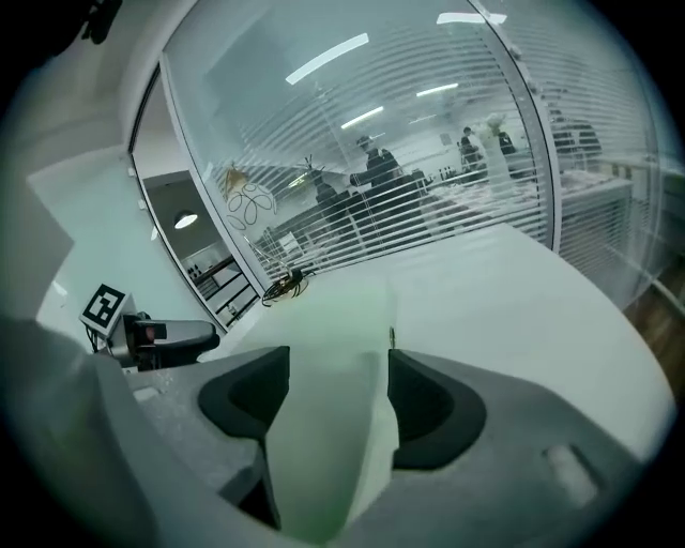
> Please tell me the depth of the spot at (x=276, y=141) as seen from the camera. In millimeters, please.
about 369 mm
> Of the spot at (x=343, y=286) and the spot at (x=306, y=378), which is a longer way from the camera?
the spot at (x=343, y=286)
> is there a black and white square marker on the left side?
yes, there is
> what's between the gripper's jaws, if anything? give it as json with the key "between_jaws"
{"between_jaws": "something pale, whitish-green and translucent-looking"}
> What's the camera's distance to the pane @ (x=343, y=311)? In millimeters, please.
about 301 mm
> depth of the spot at (x=386, y=317)
In millimeters, please.
about 240 mm
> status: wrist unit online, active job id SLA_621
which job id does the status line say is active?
the active job id is SLA_621.
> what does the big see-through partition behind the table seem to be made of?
it looks like it's made of glass.
